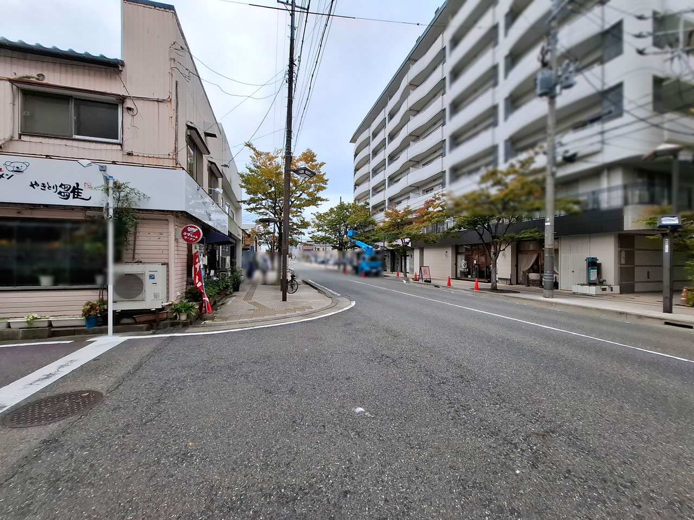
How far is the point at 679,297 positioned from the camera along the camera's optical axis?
12992 mm

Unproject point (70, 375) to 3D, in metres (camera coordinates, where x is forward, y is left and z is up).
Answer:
(4.42, 4.04, -1.69)

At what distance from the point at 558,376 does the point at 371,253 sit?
25763mm

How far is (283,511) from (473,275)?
58.1 feet

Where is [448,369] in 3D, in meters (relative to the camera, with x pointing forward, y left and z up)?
(4.65, -1.56, -1.69)

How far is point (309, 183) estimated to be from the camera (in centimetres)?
1978

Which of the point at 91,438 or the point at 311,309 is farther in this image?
the point at 311,309

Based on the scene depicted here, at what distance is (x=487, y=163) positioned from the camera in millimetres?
995

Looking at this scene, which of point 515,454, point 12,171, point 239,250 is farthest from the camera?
point 239,250

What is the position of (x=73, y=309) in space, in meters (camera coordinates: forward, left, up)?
(7.23, 6.54, -1.17)

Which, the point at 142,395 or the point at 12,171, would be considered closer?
the point at 142,395

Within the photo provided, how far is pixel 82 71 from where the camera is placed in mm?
7543

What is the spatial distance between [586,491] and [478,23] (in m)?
3.13

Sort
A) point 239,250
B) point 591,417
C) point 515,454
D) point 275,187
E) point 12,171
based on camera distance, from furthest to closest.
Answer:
point 239,250
point 275,187
point 12,171
point 591,417
point 515,454

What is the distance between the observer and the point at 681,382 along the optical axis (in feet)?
13.8

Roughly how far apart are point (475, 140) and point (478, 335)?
21.5 ft

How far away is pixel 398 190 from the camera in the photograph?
3.20 meters

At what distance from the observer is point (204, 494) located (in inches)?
88.4

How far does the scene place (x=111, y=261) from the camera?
21.7 feet

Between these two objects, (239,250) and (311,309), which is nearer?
(311,309)

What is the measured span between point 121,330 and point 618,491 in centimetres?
876

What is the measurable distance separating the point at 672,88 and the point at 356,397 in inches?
147

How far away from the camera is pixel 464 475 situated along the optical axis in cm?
241
